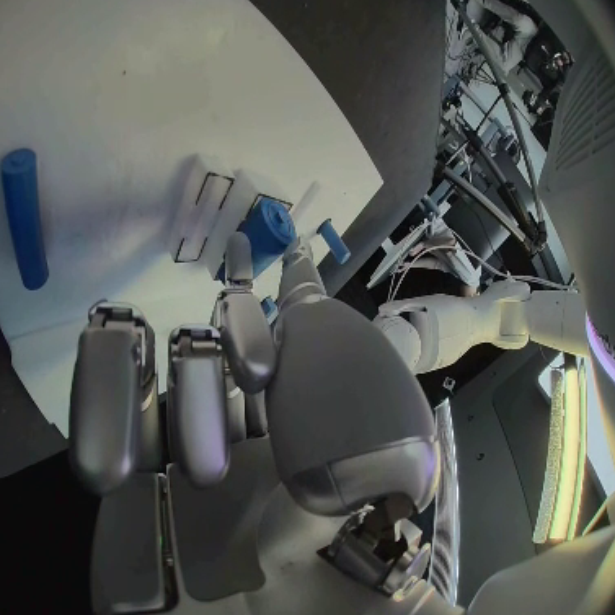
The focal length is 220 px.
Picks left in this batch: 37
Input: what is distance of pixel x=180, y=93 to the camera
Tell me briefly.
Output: Approximately 6.4 cm.
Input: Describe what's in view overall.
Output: A silver-grey robot hand reaches toward a pale tabletop, with its fingers around a blue object. Other blue pieces and some white blocks with black outlines sit on the table. The right side shows a white robot arm, cables and a bright strip of light.
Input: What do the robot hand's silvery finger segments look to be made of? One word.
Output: Metal
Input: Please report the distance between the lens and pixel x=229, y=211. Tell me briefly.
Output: 11.9 cm from the camera.
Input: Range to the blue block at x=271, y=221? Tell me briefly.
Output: It's 12.4 cm away.
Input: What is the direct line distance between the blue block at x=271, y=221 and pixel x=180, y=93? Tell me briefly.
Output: It comes to 7.3 cm.
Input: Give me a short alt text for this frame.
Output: Robot hand gripping a blue object at a pale table
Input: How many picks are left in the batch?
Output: 37 picks
